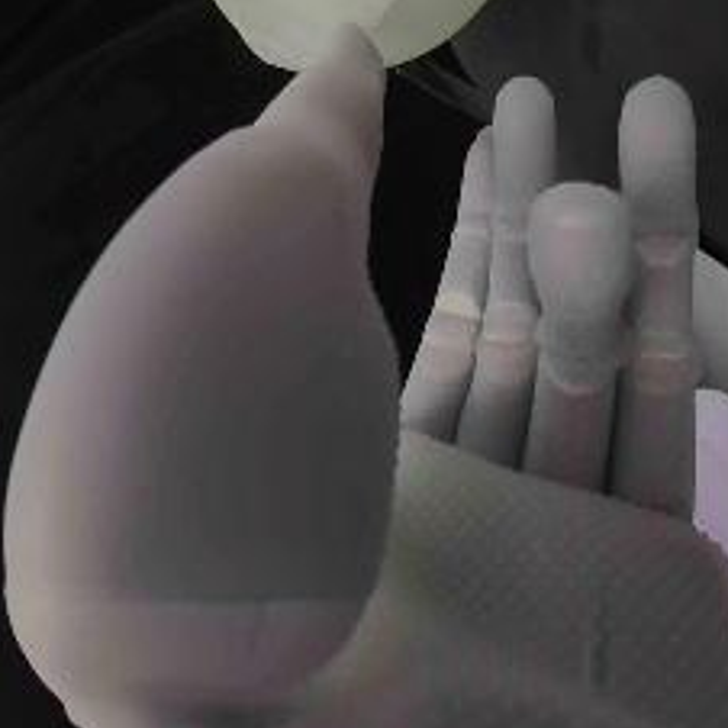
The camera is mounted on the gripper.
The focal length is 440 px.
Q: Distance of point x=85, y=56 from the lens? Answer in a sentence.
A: From where the picture was taken, point x=85, y=56 is about 74.0 cm away.
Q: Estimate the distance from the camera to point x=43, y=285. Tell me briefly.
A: Point x=43, y=285 sits 70.3 cm from the camera.
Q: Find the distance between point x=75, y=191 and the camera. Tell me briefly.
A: The picture puts point x=75, y=191 at a depth of 70.7 cm.
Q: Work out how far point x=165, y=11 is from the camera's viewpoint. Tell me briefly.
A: The picture puts point x=165, y=11 at a depth of 70.0 cm.
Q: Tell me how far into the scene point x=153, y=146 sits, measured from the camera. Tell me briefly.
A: Point x=153, y=146 is at a depth of 67.3 cm.
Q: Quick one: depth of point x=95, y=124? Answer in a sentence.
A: The distance between the camera and point x=95, y=124 comes out to 71.4 cm.
